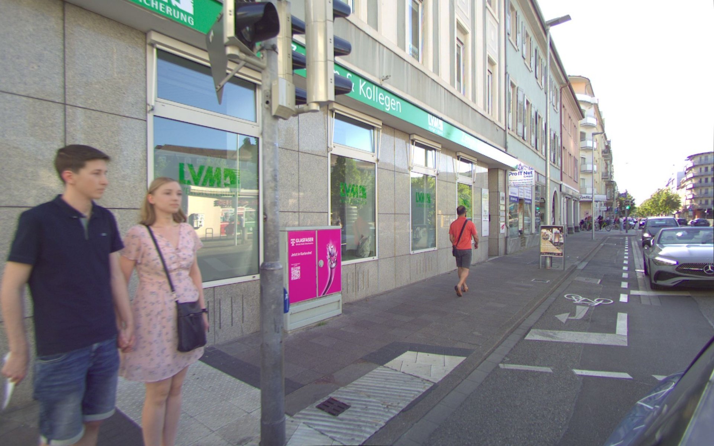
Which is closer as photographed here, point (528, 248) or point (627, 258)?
point (627, 258)

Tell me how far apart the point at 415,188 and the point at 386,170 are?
7.98 feet

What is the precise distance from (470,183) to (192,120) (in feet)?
31.0

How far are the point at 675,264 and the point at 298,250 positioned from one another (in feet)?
27.0

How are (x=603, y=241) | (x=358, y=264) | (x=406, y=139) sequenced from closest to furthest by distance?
(x=358, y=264) → (x=406, y=139) → (x=603, y=241)

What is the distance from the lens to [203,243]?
2.42m

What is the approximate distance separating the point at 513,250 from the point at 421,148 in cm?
803

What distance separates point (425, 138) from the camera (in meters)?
8.60

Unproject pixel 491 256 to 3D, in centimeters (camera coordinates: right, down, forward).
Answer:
(493, 128, 1303)

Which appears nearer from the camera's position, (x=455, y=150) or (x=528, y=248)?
(x=455, y=150)

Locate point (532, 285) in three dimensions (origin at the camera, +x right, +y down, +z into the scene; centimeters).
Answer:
(391, 139, 800)

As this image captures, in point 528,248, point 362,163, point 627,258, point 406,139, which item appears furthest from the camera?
point 528,248

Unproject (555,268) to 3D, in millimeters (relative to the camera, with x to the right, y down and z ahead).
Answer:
(5841, 1361, 10594)

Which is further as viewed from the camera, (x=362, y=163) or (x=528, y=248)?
(x=528, y=248)

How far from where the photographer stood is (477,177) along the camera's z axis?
1189cm

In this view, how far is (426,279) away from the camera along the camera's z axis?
28.1 ft

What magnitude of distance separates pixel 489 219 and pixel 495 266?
2.32m

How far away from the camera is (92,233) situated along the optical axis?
1.75m

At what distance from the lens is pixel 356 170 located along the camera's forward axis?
24.6 ft

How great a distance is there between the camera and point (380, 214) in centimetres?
722

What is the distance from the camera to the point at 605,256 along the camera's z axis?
14.3m

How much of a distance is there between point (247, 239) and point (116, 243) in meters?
3.21

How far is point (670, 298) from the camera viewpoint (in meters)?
7.16
